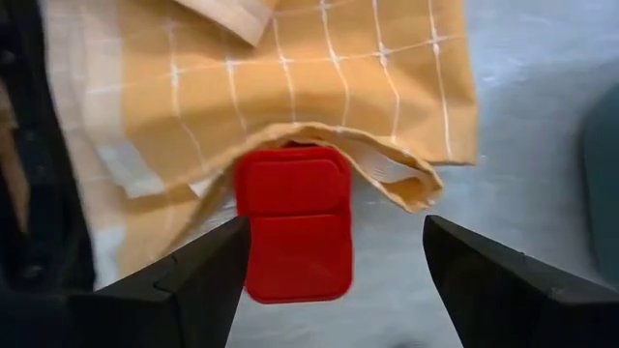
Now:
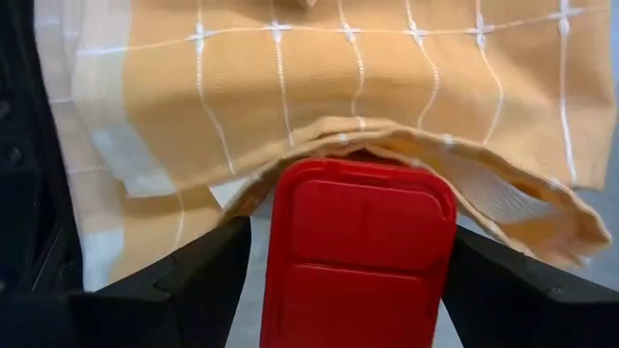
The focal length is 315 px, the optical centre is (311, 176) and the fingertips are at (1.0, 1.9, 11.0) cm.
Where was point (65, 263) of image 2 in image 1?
[80, 250]
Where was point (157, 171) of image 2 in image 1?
[149, 176]
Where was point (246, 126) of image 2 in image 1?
[214, 136]
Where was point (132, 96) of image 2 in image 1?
[129, 121]
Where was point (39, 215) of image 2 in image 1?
[62, 214]
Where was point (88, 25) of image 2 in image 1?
[92, 70]
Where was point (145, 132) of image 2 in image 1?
[139, 148]
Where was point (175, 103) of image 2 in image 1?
[160, 125]
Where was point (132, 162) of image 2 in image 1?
[130, 171]
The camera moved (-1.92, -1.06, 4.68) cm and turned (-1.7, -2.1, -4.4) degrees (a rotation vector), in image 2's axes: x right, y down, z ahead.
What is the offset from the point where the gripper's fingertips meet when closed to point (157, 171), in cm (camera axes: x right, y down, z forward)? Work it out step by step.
Match in image 1: (149, 176)
Lens distortion: small
Corrected for the turn = (149, 176) rotated by (1.7, 2.1, 4.4) degrees = (164, 155)
Shift in y = 155 - 171 = -16 px
Pixels from centre = 155 - 176 = -21 px
Depth = (focal length × move down - pixels from centre × move ahead) / shift = (315 × (-1.06) - (-21) × 4.68) / (-16) = (-333.9 - (-98.28)) / (-16) = -235.62 / (-16) = 14.7 cm
Right of the camera = (x - centre x) × depth / focal length = (157 - 311) × 14.7 / 315 = -7.2 cm
Down from the camera = (y - centre y) × depth / focal length = (171 - 176) × 14.7 / 315 = -0.2 cm
From the fingertips = (right, down, depth) - fingertips = (-7.2, -0.2, 14.7) - (1.0, 1.9, 11.0) = (-8.2, -2.1, 3.7) cm
Between the fingers? no
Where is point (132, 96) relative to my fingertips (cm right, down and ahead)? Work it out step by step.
Match in image 1: (129, 121)
Lens distortion: small, but there's too little parallax to triangulate reliably
Estimated depth ≈ 12.4 cm
Right of the camera = (x - centre x) × depth / focal length = (132 - 311) × 12.4 / 315 = -7.0 cm
Down from the camera = (y - centre y) × depth / focal length = (96 - 176) × 12.4 / 315 = -3.1 cm
From the fingertips = (right, down, depth) - fingertips = (-7.0, -3.1, 12.4) - (1.0, 1.9, 11.0) = (-8.0, -5.0, 1.4) cm
Between the fingers? no
